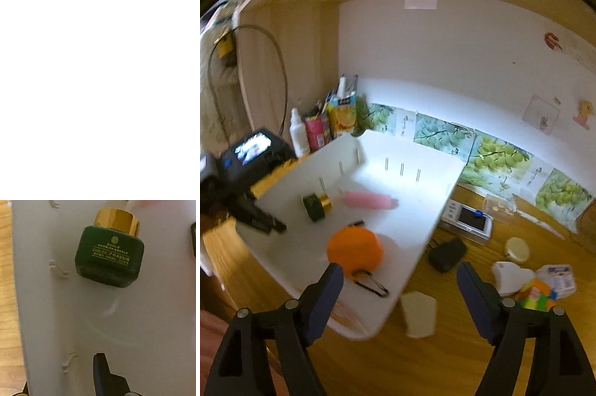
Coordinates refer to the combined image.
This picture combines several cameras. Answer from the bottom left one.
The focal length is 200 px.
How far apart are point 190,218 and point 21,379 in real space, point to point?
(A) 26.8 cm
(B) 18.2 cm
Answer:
A
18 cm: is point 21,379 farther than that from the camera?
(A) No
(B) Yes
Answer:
B
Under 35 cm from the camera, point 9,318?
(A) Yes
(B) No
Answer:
A
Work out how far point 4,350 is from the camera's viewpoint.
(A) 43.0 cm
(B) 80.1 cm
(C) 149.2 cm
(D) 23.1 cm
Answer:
D
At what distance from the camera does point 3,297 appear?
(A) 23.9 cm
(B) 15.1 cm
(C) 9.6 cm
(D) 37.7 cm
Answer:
A
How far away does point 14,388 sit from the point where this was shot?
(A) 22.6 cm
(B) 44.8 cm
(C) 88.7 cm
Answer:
A
